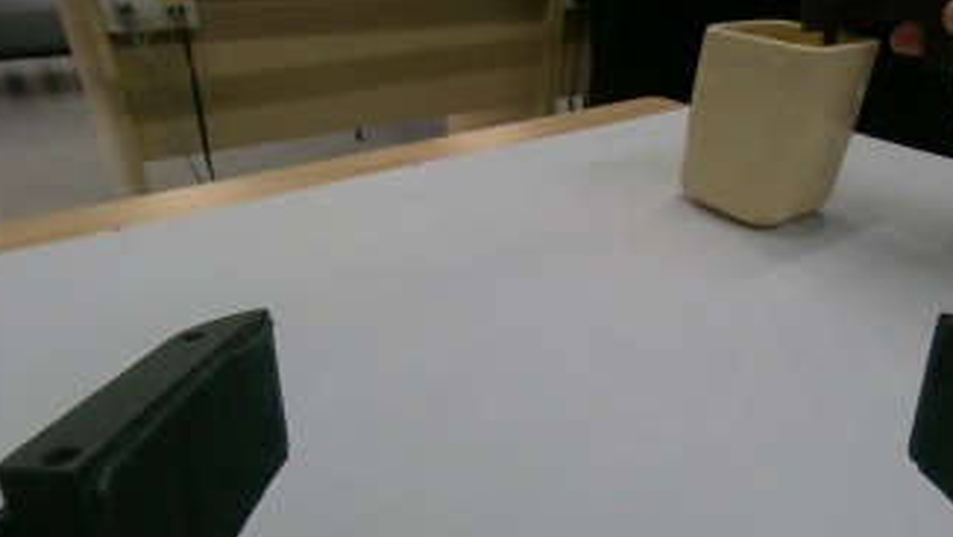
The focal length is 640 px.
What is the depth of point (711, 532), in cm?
21.1
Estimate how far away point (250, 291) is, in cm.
31.8
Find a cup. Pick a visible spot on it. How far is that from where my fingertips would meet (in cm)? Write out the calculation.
Where the fingertips would meet: at (587, 337), depth ≈ 11.2 cm
Cup: at (778, 83), depth ≈ 35.9 cm
Ahead = object depth − fingertip depth = 35.9 − 11.2 = 24.7 cm
Right of the fingertips ≈ 13.0 cm
Down from the fingertips ≈ -13.9 cm
Total distance = √(ahead² + right² + down²) = √(24.7² + 13.0² + (-13.9)²) = 31.2 cm
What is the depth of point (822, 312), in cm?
33.1
